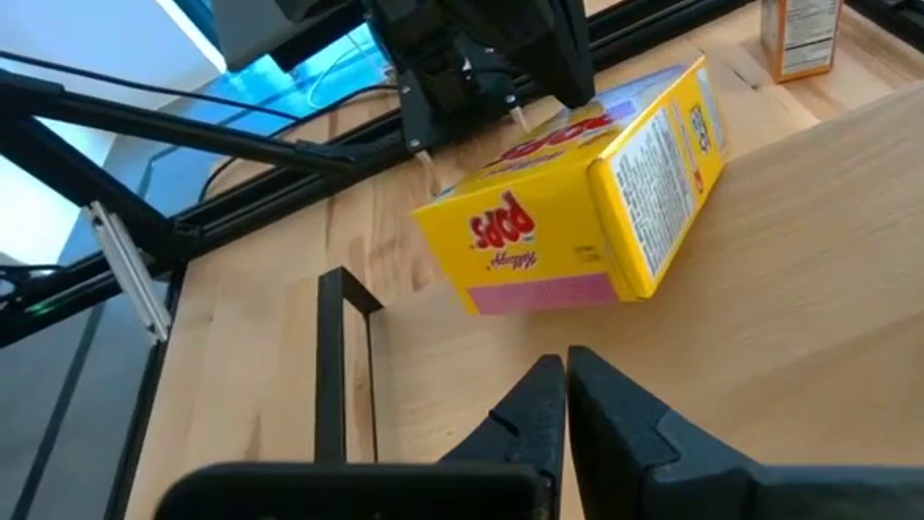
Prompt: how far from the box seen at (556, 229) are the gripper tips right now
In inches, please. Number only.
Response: 1.7

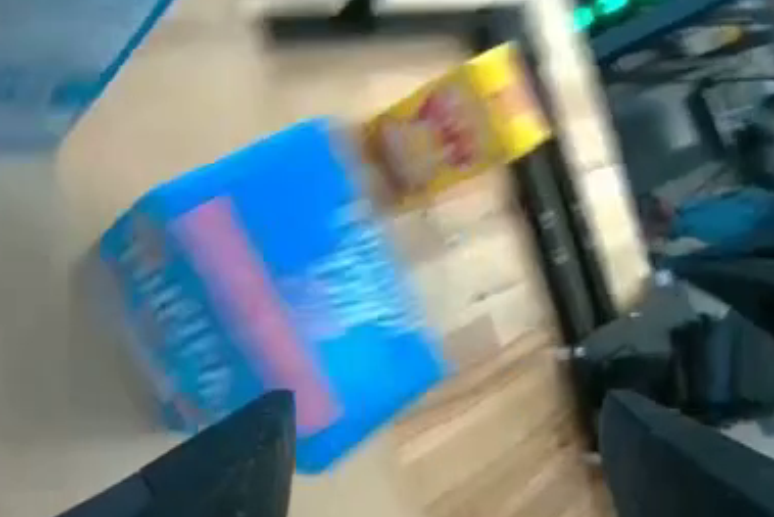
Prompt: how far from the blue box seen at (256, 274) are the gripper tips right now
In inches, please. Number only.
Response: 3.2

